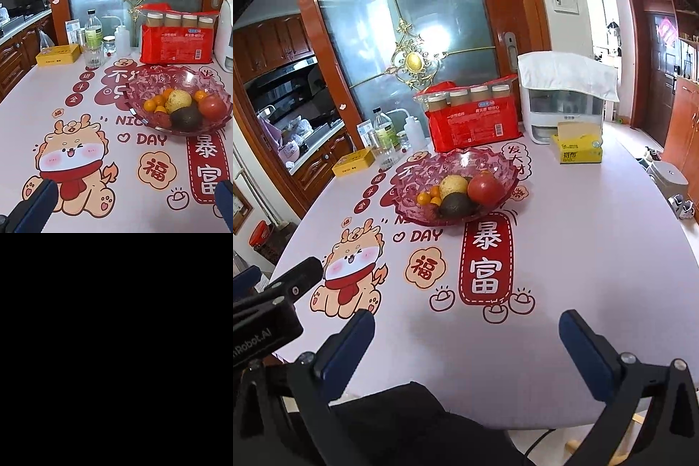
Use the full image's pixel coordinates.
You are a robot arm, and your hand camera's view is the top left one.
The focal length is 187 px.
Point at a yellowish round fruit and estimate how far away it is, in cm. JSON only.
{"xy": [178, 100], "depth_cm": 42.6}
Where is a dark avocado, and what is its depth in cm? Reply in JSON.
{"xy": [186, 117], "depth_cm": 38.1}
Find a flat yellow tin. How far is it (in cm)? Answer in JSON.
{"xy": [58, 55], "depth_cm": 69.0}
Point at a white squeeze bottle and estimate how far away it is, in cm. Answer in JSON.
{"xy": [122, 39], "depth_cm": 68.6}
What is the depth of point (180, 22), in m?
0.58
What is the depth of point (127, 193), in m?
0.35
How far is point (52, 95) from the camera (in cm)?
57.0
